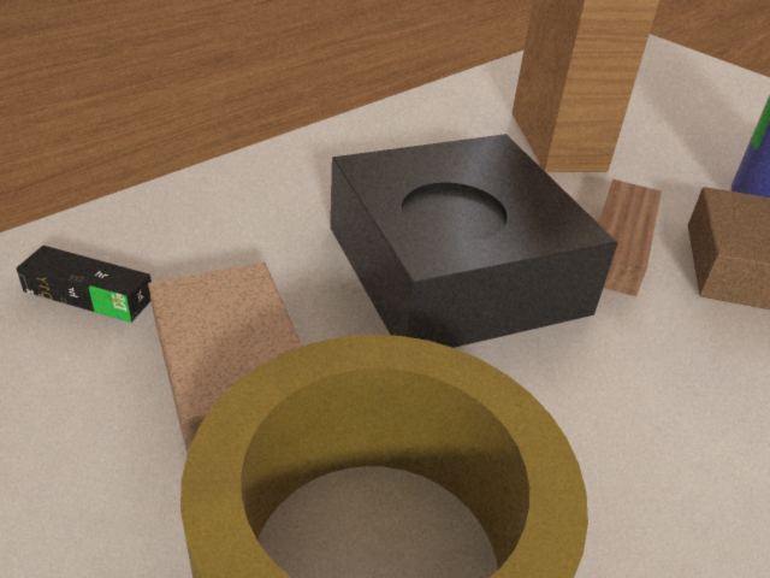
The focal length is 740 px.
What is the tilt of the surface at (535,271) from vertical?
0 deg

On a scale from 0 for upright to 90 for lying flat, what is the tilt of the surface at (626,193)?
90 deg

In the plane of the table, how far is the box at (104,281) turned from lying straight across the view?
18 deg

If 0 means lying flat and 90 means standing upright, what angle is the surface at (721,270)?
90 deg

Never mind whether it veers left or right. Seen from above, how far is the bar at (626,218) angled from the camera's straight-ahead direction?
18 deg

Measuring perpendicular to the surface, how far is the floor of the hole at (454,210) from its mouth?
3 mm

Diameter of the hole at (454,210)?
44 mm

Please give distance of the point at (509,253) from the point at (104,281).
163 mm

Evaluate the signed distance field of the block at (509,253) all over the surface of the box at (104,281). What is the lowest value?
88 mm

